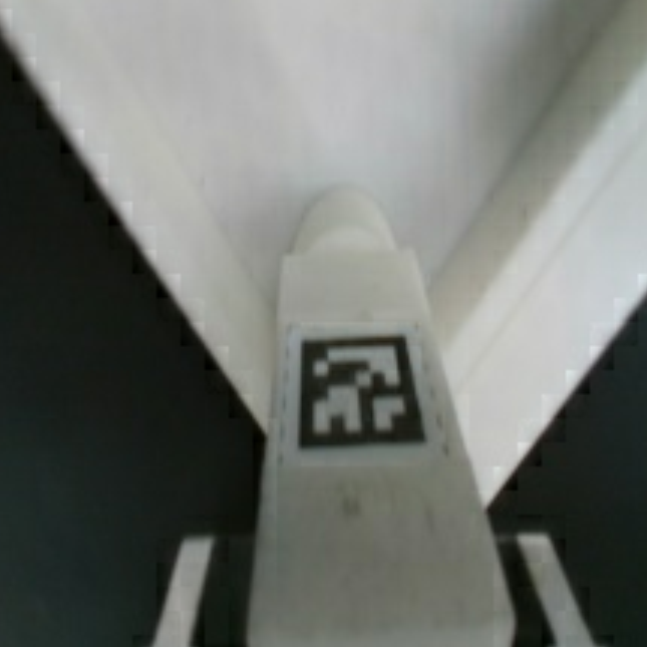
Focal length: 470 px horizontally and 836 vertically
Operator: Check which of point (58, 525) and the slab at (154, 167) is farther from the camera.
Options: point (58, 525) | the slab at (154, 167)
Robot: point (58, 525)
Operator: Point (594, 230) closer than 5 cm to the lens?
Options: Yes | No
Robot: No
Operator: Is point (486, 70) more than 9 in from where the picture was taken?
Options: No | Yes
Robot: No
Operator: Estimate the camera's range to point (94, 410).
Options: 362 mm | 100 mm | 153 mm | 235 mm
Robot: 153 mm
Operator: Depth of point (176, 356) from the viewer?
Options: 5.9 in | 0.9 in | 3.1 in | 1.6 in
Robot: 5.9 in
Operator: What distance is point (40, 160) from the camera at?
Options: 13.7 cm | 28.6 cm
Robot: 13.7 cm
